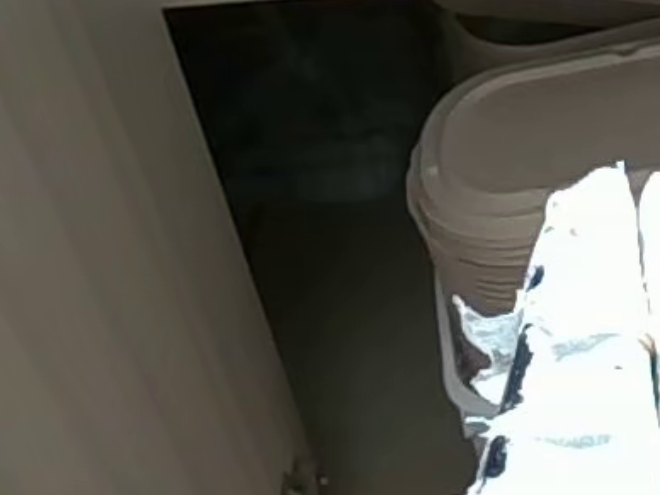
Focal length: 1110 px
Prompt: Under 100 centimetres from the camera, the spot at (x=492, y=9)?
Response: Yep

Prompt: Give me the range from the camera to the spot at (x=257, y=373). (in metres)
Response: 0.60 metres

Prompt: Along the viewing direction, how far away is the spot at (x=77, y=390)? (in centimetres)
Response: 40 centimetres

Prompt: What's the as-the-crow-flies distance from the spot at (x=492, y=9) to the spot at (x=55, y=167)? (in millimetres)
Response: 348 millimetres

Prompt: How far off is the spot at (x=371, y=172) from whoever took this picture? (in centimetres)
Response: 103 centimetres

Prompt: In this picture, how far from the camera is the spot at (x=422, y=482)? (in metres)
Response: 0.76 metres

